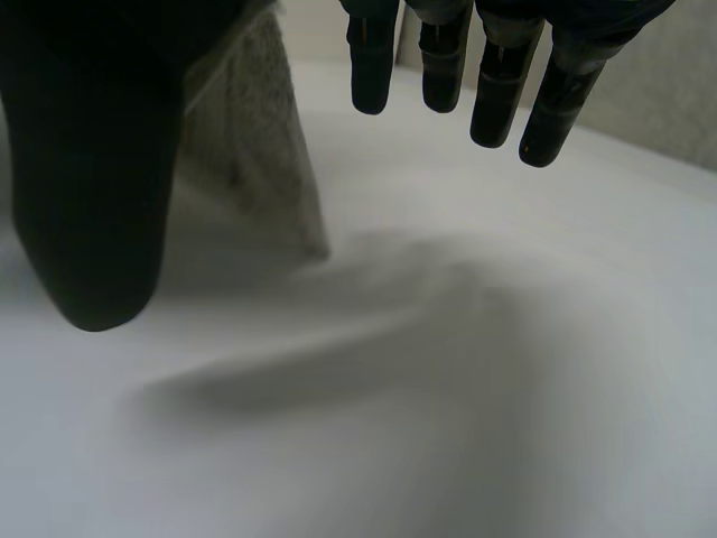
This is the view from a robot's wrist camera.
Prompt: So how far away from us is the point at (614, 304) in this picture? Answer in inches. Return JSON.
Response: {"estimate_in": 7.9}

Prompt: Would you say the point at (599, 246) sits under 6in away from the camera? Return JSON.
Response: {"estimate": false}

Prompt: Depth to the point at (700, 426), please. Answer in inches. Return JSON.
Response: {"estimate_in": 5.7}

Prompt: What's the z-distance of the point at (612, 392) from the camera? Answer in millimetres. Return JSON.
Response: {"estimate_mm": 153}

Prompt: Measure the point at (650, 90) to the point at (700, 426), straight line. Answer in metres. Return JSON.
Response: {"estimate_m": 0.552}

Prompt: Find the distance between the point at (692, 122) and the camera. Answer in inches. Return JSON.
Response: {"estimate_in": 20.5}

